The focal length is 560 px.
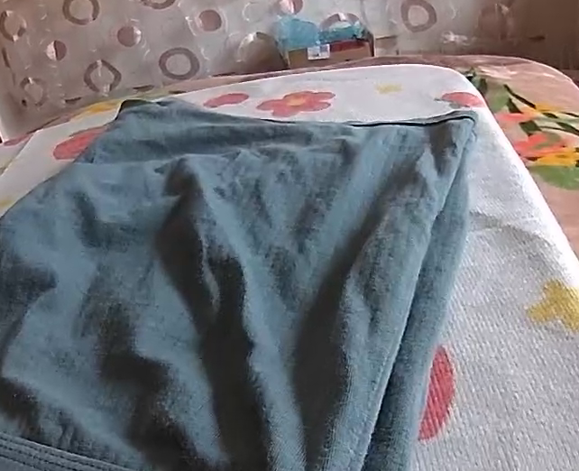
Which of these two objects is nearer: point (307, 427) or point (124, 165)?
point (307, 427)

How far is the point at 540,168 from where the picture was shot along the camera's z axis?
2.703 ft

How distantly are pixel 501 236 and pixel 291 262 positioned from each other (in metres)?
0.090

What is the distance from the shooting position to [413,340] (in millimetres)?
168

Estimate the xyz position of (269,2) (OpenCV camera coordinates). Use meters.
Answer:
(-0.077, -0.886, 1.974)

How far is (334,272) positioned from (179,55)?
6.805ft

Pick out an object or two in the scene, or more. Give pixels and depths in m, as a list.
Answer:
- pants [214, 302]: 0.190 m

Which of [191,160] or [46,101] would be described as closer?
[191,160]

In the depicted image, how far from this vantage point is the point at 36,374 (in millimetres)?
176

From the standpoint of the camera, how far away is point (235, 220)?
234mm

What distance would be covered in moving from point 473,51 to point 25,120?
1.843 meters

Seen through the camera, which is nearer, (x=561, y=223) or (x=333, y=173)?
(x=333, y=173)

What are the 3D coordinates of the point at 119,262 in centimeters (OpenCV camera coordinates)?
(-7.0, 0.9, 22.5)

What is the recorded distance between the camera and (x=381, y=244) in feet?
0.654

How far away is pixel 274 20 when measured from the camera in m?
2.004

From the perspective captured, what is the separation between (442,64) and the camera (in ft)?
4.405

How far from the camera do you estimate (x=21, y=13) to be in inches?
79.00

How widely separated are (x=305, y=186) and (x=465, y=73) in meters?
1.158
